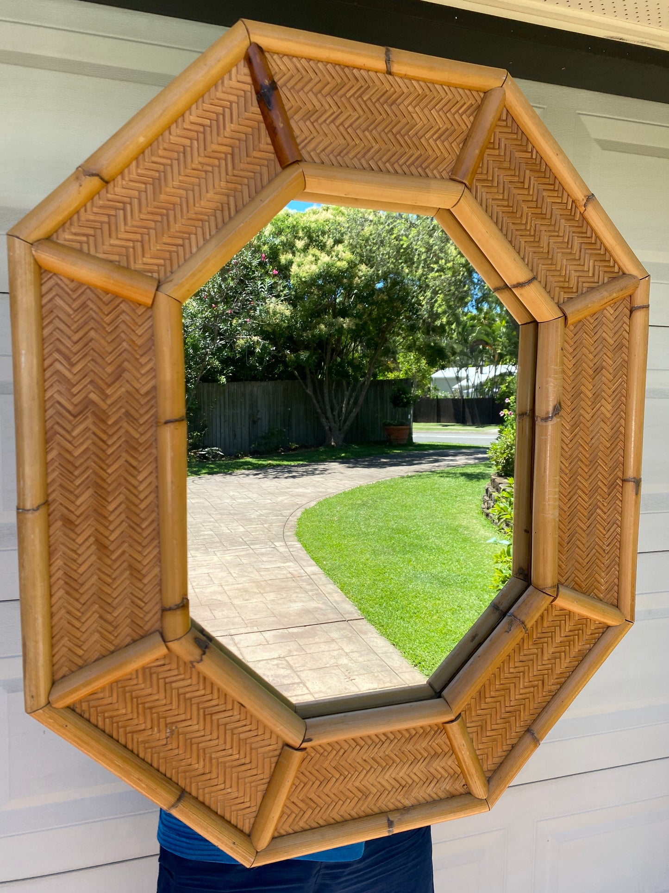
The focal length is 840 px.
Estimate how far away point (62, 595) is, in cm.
88.6
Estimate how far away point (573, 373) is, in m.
1.035
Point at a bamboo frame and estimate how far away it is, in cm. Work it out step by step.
Pixel: (171, 447)
Edges: (321, 847), (334, 41)
Apparent size = √((334 - 321)² + (847 - 41)²) = 806 px
Physical size ≈ 91.0 cm
Depth = focal length × physical size / apparent size = 840 × 91.0 / 806 = 94.8 cm
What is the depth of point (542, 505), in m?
1.026
